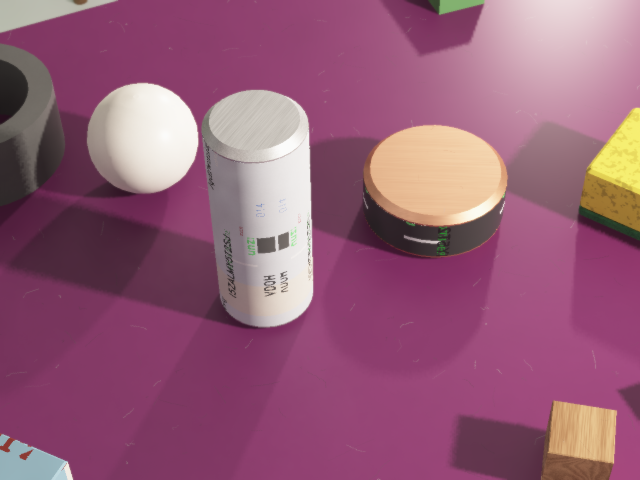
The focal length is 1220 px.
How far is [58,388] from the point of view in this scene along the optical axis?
0.657 meters

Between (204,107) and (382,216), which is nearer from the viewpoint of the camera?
(382,216)

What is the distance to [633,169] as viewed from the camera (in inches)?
28.05

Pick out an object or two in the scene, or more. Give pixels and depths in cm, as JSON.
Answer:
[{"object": "can", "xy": [260, 205], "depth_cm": 60.8}, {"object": "ball", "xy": [142, 138], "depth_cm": 71.0}]

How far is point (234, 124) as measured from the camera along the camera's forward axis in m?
0.600

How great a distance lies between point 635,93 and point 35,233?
40.2 centimetres

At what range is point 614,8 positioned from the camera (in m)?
0.882

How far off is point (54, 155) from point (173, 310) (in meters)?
0.145

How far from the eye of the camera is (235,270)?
650mm

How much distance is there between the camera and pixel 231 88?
0.826m

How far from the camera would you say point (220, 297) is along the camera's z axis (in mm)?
691

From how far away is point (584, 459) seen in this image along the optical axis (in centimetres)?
58.7

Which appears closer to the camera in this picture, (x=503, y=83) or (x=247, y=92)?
(x=247, y=92)

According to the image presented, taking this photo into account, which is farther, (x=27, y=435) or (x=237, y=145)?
(x=27, y=435)

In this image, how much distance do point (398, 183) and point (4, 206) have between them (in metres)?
0.244

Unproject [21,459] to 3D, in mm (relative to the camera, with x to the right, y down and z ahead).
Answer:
(-115, 84, 470)

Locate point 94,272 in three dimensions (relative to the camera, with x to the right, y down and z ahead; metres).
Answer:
(-0.132, 0.019, 0.714)

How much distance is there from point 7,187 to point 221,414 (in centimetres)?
21.2
